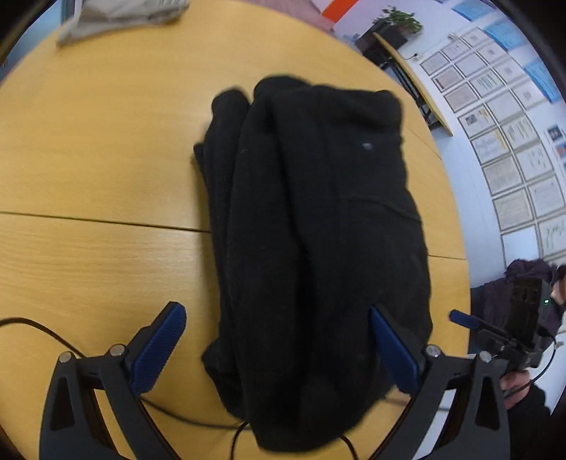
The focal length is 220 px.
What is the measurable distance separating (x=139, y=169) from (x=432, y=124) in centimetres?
213.8

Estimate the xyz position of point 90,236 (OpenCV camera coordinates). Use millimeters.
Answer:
(-192, -5, 167)

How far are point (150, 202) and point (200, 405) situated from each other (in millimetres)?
229

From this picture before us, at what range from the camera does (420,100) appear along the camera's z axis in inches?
44.63

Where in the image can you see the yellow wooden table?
(88, 159)

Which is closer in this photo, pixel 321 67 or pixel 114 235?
pixel 114 235

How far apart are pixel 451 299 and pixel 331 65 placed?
0.758m

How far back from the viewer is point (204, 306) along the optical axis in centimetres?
20.7

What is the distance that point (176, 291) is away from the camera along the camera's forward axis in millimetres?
198

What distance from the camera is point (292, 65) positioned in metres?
0.366

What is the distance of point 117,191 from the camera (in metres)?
0.188

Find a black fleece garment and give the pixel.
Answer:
(311, 230)

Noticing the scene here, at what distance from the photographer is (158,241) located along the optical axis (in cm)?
20.0

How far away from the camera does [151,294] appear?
18.7 cm

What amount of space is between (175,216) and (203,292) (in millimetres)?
86

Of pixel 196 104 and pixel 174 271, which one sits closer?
pixel 174 271

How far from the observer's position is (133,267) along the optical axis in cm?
18.4

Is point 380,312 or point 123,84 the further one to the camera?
point 123,84

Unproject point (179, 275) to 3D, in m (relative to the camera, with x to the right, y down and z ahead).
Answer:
(-0.094, 0.034, 0.203)

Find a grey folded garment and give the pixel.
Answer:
(120, 13)
